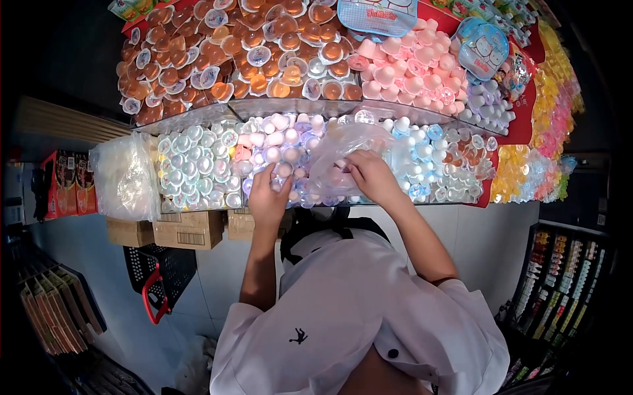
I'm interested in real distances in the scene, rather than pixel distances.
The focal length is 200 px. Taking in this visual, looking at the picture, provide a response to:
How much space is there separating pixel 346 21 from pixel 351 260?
46.4 centimetres

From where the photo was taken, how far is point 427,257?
0.354m

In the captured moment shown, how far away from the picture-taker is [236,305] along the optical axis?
356 millimetres

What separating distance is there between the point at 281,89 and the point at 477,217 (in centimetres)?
261.7

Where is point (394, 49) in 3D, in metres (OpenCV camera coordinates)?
(0.171, -0.311, 0.322)

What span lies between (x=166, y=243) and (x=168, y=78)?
78.0 centimetres

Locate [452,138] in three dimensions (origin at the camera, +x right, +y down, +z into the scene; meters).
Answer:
(0.444, -0.183, 0.523)

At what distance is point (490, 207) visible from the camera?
1949 mm

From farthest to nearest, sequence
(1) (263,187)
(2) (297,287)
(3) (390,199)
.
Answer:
(1) (263,187) > (3) (390,199) > (2) (297,287)

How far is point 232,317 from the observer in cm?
30.5

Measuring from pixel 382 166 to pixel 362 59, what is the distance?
0.768 feet

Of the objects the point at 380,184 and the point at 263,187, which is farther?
the point at 263,187

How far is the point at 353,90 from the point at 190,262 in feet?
5.109

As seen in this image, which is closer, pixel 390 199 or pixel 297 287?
pixel 297 287

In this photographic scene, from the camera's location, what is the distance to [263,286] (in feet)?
1.378

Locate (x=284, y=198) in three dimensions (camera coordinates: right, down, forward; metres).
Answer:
(-0.069, 0.007, 0.466)

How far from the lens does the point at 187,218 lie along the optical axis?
77.4cm

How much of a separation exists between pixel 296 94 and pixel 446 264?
483mm

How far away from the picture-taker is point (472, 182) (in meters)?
0.589

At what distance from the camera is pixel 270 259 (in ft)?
1.505

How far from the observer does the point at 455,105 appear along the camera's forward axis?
400 millimetres

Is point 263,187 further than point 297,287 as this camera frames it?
Yes

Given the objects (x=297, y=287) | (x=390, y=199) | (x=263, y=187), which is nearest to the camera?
(x=297, y=287)
